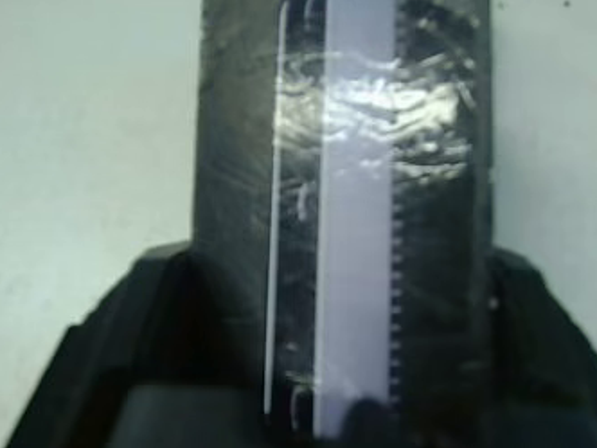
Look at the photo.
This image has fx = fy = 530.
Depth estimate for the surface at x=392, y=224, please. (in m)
0.09 m
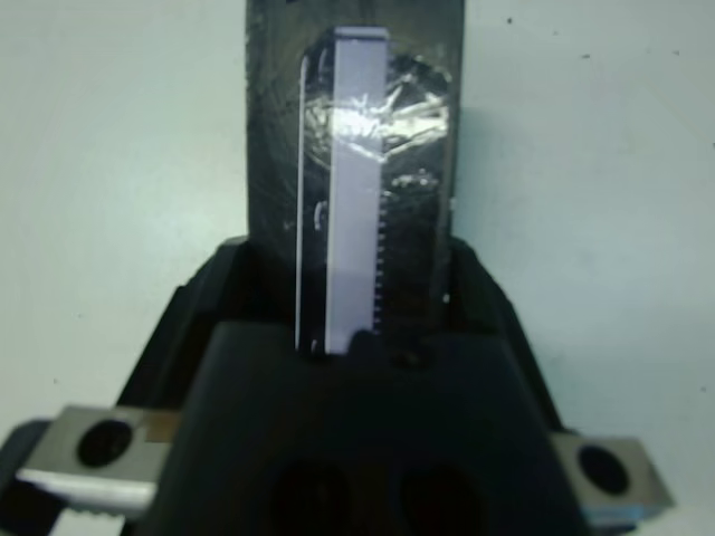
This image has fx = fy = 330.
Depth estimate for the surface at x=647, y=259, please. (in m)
0.16 m
